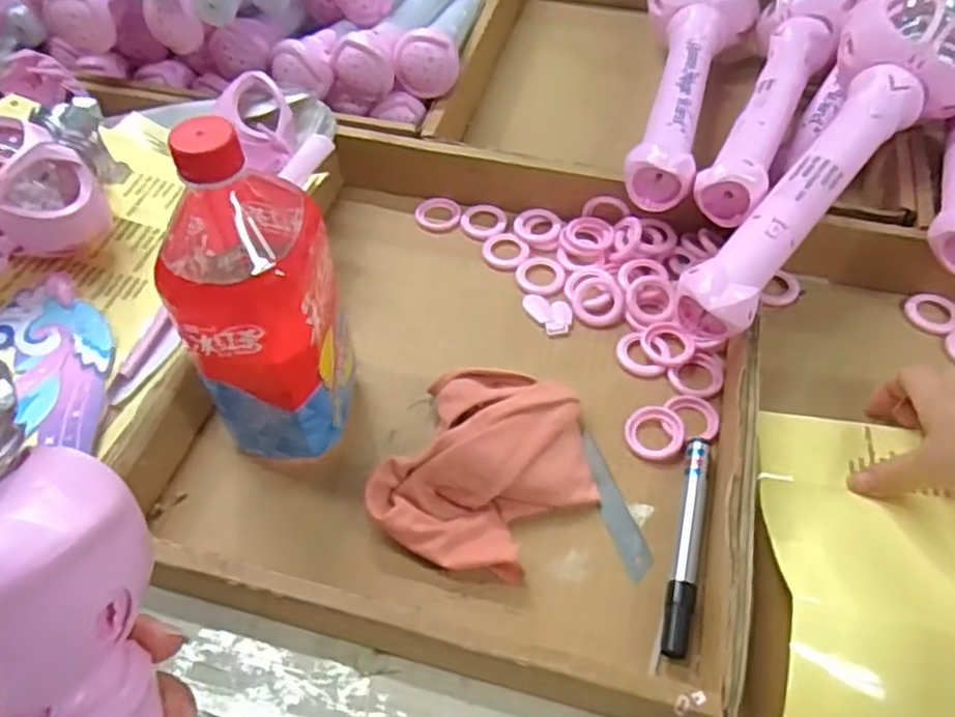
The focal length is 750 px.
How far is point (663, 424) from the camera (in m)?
0.480
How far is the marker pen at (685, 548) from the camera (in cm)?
44.0
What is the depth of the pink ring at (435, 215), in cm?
62.3
